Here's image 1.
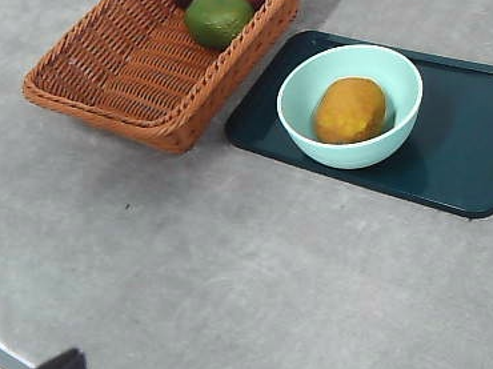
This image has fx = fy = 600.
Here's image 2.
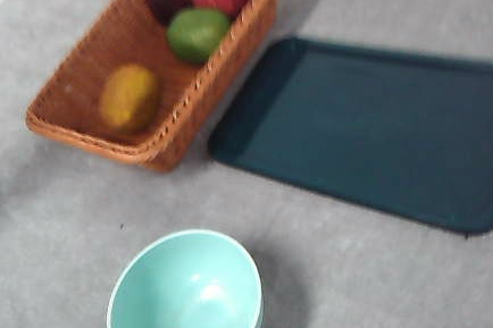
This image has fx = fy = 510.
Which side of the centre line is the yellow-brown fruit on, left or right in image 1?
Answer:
Right.
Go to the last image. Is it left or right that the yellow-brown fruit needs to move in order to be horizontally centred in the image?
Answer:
Right.
